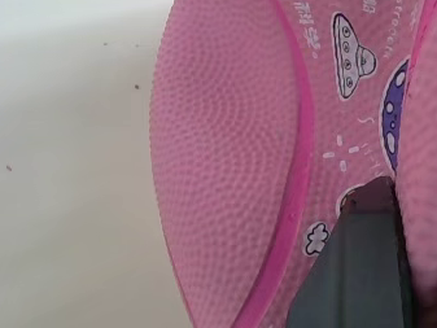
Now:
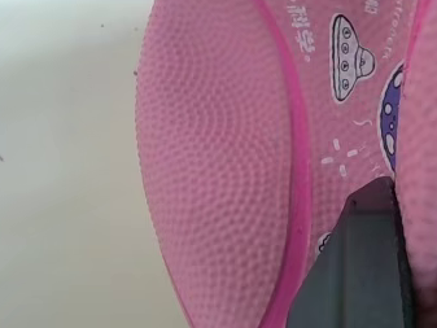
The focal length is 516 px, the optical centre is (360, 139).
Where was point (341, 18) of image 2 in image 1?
[340, 17]
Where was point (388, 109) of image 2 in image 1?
[389, 108]
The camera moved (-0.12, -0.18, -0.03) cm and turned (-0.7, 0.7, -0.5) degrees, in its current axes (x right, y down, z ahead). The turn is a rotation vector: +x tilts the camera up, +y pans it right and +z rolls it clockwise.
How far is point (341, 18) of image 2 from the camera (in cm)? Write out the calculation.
Match in image 1: (340, 17)
Lens distortion: small
With the camera's turn undone = (340, 17) rotated by (0.7, -0.7, 0.5) degrees = (335, 10)
Parallax in y = 10 - 18 = -8 px, too small to triangulate
Depth ~ 11.8 cm
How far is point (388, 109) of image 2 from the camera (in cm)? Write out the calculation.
Match in image 1: (389, 108)
Lens distortion: small
With the camera's turn undone = (389, 108) rotated by (0.7, -0.7, 0.5) degrees = (383, 102)
Parallax in y = 102 - 109 = -7 px, too small to triangulate
Depth ~ 11.5 cm
